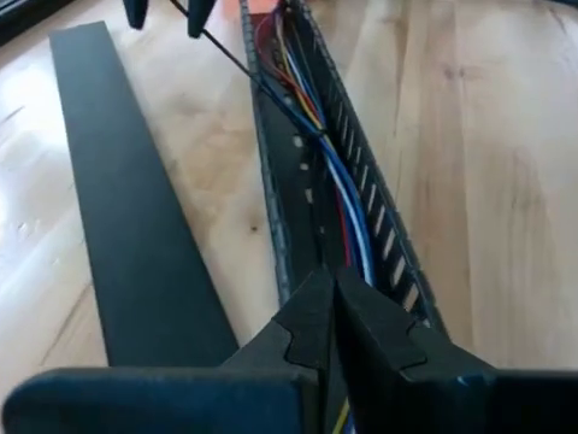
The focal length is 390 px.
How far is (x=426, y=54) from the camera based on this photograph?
335mm

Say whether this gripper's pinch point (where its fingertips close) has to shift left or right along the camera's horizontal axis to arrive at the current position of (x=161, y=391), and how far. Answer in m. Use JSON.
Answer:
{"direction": "left", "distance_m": 0.022}

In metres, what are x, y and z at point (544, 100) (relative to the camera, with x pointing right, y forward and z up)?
(0.191, 0.287, 0.087)

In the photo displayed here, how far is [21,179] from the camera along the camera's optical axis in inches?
9.37

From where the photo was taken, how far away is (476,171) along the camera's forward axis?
23.5 centimetres

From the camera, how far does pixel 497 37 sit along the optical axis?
0.36 metres

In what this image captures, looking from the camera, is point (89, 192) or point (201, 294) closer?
point (201, 294)

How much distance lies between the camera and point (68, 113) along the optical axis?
0.905ft

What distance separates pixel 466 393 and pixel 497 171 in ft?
0.75

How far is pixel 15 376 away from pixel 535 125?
1.077 feet

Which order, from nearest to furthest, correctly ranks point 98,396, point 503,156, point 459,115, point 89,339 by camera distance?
point 98,396
point 89,339
point 503,156
point 459,115

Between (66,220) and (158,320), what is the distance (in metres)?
0.09

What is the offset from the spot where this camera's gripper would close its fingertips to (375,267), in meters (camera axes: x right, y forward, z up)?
(0.029, 0.071, -0.003)

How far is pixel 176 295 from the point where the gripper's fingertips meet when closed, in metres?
0.10

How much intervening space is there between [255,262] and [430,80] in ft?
0.71

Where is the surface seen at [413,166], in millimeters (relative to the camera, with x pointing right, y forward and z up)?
(77, 240, 31)

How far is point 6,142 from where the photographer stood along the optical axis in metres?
0.26

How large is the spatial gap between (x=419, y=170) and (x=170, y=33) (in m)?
0.28

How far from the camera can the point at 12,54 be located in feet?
1.15

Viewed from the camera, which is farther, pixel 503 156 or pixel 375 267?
pixel 503 156

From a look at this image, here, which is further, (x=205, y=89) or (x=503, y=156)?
(x=205, y=89)

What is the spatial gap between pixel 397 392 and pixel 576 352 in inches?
5.91

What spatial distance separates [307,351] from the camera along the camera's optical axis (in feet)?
0.20

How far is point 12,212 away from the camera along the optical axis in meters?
0.22

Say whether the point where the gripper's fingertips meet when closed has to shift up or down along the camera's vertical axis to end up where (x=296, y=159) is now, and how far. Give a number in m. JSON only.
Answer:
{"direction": "up", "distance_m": 0.055}

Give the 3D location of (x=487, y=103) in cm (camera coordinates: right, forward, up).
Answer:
(14.6, 28.5, 8.4)

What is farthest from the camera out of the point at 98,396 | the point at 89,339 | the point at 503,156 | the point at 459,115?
the point at 459,115
